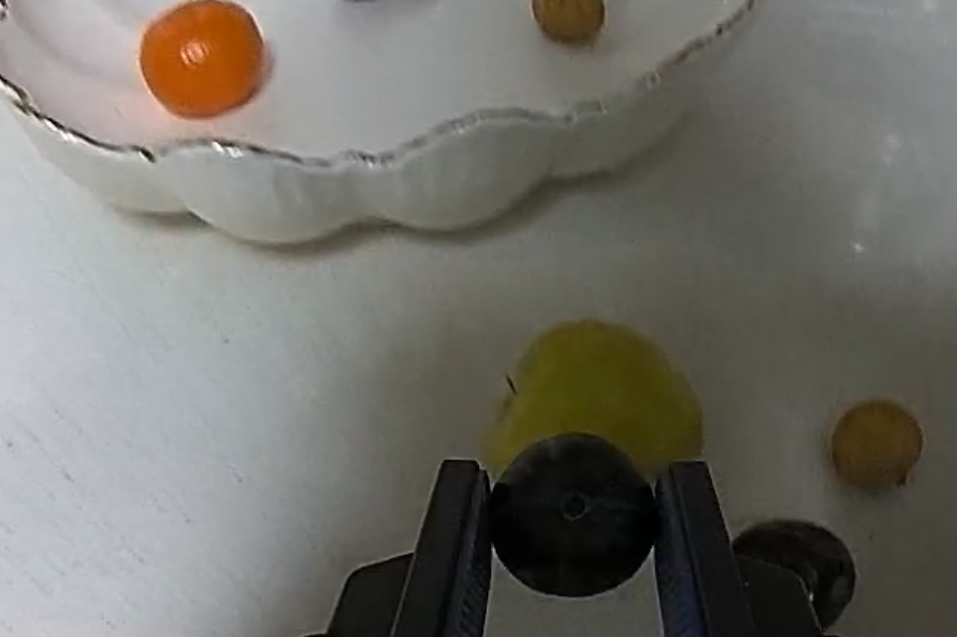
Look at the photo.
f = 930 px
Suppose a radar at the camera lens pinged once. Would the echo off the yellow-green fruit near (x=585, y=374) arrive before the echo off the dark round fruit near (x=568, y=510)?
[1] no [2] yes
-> 1
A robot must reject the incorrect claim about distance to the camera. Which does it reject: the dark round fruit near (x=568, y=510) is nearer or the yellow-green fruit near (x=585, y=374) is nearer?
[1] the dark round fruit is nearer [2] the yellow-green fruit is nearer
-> 2
